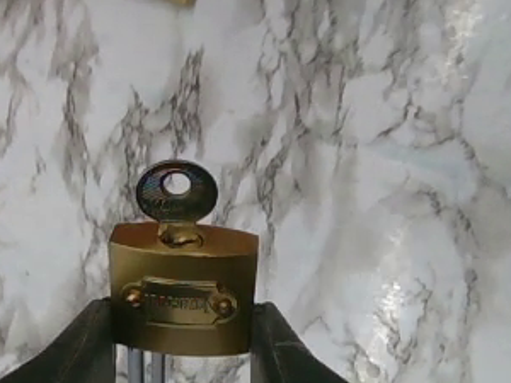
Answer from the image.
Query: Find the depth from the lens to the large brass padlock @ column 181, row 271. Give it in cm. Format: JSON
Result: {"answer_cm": 13.2}
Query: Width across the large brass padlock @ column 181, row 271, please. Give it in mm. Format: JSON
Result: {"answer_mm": 30}
